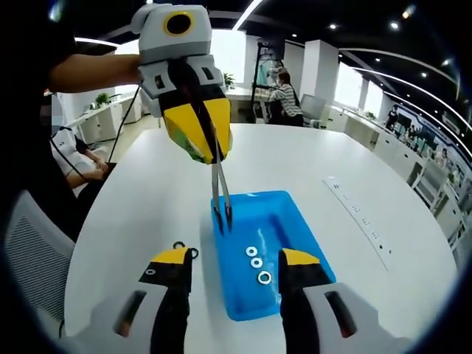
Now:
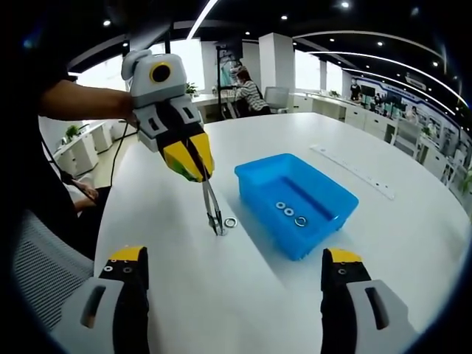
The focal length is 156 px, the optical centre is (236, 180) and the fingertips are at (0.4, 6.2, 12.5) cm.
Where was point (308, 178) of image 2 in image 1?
[295, 228]
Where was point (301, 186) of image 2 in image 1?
[286, 234]
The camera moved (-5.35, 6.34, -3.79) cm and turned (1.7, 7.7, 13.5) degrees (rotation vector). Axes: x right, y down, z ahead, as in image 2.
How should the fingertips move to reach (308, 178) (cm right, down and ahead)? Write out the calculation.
Match in image 1: (295, 228)
Lens distortion: too large to triangulate
Estimated depth ≈ 25.4 cm
Right of the camera ≈ 12.7 cm
Down from the camera ≈ -0.4 cm
Offset = (right, down, depth) - fingertips = (12.7, -0.4, 25.4) - (0.4, 6.2, 12.5) = (12.3, -6.6, 12.9) cm
Between the fingers? no
